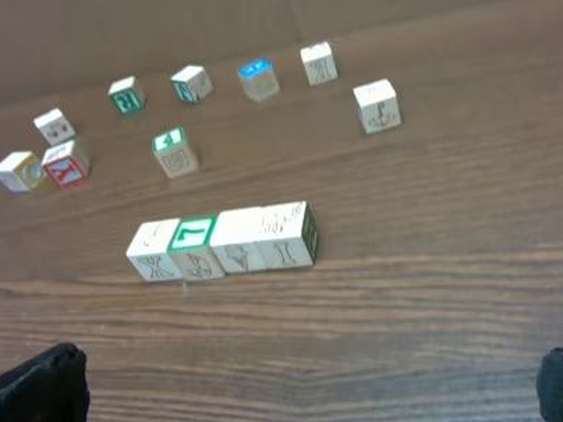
Q: Which of the two, the spot at (64, 88) or the spot at (517, 103), is further from the camera?
A: spot at (64, 88)
Q: Compute the depth of the spot at (193, 60) in camera coordinates. (Unit: millimetres) Number only.
A: 633
Q: Is the spot at (243, 294) or is the spot at (165, 49) the farther one from the camera?
A: spot at (165, 49)
